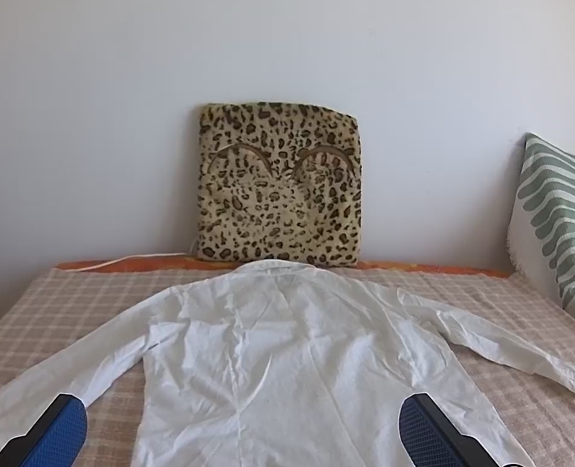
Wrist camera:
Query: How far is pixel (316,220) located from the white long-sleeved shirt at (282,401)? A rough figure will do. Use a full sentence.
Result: The distance of pixel (316,220) from the white long-sleeved shirt at (282,401) is about 49 cm.
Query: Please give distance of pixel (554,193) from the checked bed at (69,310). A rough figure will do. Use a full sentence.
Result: Taking depth into account, pixel (554,193) and the checked bed at (69,310) are 120 cm apart.
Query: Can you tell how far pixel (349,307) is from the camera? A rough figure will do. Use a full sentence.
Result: Seen from the camera, pixel (349,307) lies at a depth of 61 cm.
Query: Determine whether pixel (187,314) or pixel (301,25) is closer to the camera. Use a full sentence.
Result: Comparing how far pixel (187,314) and pixel (301,25) are from the camera, the nearer is pixel (187,314).
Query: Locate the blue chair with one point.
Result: I'd need a view that shows the blue chair, and this one doesn't.
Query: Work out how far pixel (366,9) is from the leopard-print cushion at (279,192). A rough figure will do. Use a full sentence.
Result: The distance of pixel (366,9) from the leopard-print cushion at (279,192) is about 52 cm.
